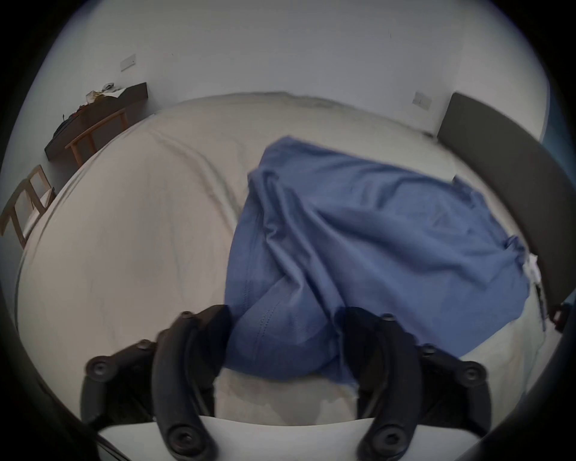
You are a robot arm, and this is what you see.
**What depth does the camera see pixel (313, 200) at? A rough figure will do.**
approx. 19 cm

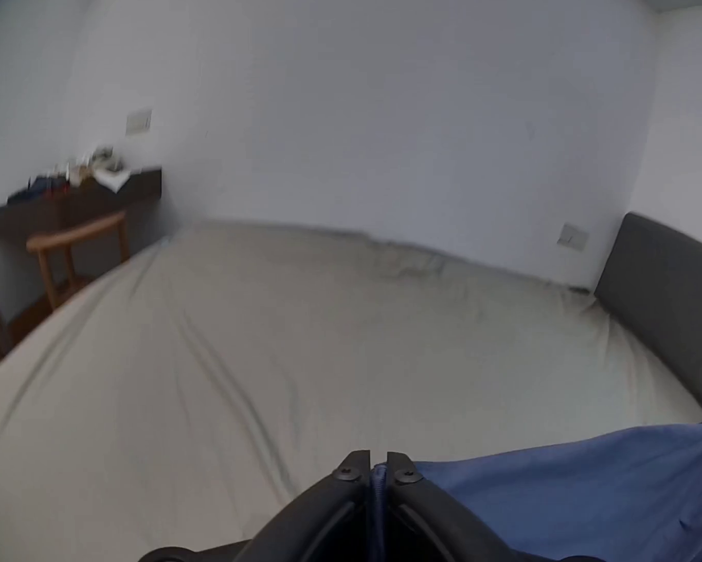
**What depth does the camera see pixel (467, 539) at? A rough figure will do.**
approx. 4 cm

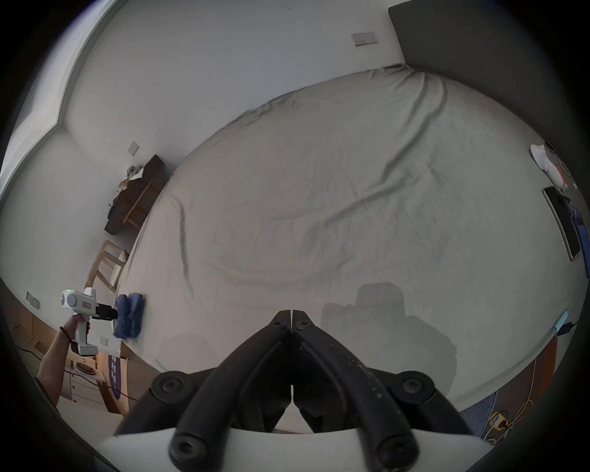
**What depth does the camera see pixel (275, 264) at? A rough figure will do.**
approx. 26 cm

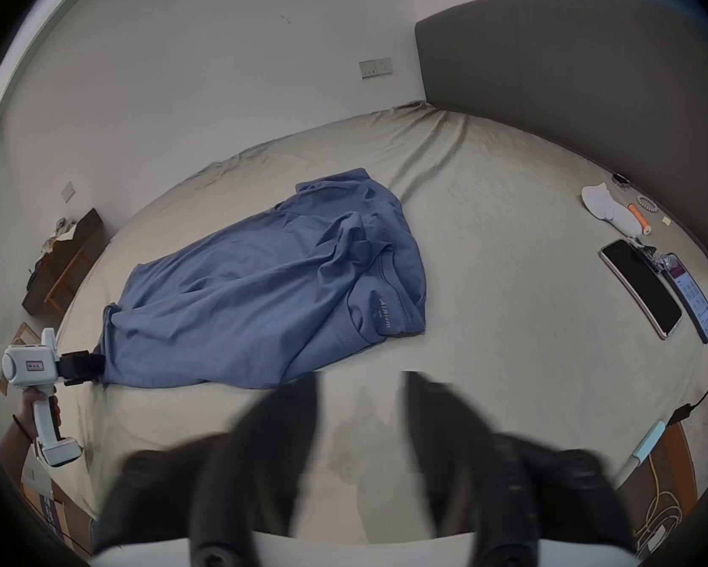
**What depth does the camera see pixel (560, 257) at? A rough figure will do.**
approx. 23 cm

